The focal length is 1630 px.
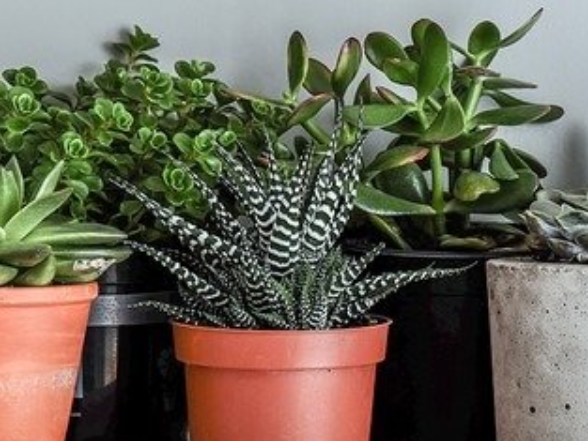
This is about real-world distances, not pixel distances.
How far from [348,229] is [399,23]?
20 centimetres

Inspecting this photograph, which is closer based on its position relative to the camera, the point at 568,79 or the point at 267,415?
the point at 267,415

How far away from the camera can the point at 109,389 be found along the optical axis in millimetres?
1202

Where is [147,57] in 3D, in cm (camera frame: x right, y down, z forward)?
(-12, -14, 134)

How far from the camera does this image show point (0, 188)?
109 centimetres

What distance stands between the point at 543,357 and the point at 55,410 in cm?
33

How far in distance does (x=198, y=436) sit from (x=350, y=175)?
0.21m

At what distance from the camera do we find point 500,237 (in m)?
1.26

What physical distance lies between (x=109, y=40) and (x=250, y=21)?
0.12 metres

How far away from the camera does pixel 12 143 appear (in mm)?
1175

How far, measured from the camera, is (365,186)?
1.22m

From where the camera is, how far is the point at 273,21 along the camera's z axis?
4.51 feet

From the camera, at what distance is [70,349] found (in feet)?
3.67

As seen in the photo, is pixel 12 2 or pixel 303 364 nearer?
pixel 303 364

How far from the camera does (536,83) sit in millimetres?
1378

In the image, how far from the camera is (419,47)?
4.10 ft

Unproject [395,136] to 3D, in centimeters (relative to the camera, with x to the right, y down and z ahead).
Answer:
(8, -7, 136)

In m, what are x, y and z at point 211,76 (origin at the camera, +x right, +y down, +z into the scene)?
(-0.07, -0.12, 1.39)

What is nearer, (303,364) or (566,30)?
(303,364)

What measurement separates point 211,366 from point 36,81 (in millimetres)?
282

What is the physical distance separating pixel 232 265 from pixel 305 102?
6.8 inches
